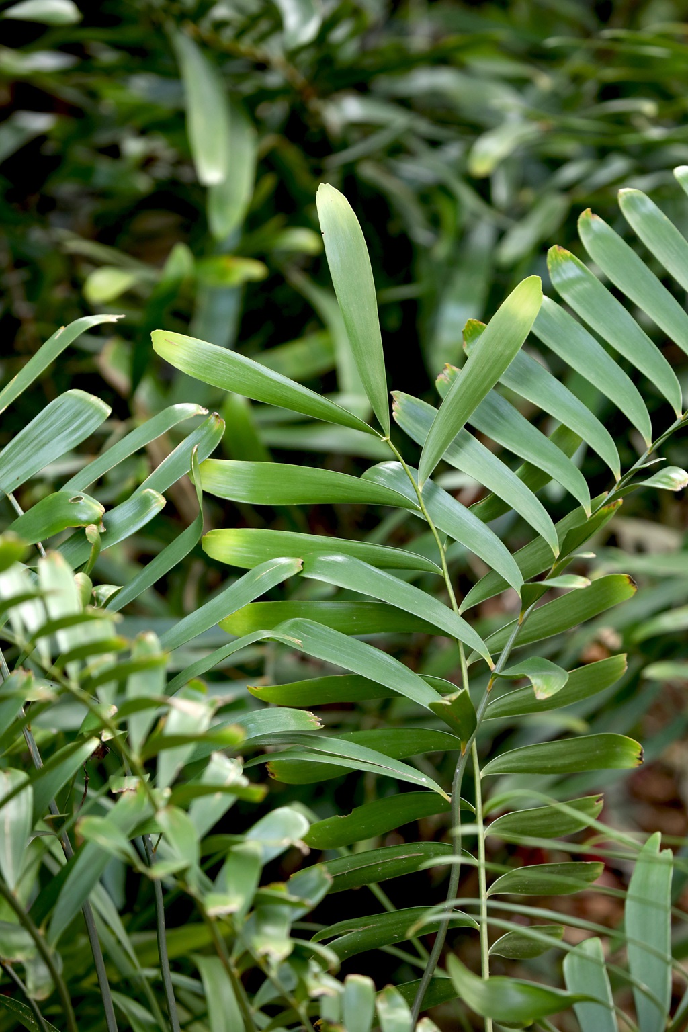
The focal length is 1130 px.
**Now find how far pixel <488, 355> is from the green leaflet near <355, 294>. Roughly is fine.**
approx. 71mm

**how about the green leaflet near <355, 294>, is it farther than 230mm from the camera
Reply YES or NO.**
YES

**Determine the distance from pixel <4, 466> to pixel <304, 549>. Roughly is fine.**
approx. 157mm

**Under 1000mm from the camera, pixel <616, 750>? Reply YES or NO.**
YES

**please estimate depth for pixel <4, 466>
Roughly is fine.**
approx. 571mm

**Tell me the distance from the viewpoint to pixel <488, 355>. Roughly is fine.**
approx. 532mm

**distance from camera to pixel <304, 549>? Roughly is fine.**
approx. 575mm

